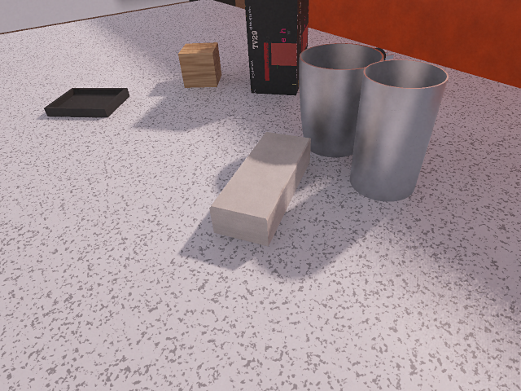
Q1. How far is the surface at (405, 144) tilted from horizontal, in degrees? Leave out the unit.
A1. 89

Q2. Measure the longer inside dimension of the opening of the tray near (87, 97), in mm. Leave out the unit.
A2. 79

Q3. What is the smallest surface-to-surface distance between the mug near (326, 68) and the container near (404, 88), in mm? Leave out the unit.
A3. 14

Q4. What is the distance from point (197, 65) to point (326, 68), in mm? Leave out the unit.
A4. 218

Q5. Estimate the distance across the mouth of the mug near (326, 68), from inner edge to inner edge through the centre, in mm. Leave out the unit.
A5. 74

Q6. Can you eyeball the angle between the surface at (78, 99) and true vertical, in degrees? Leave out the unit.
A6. 90

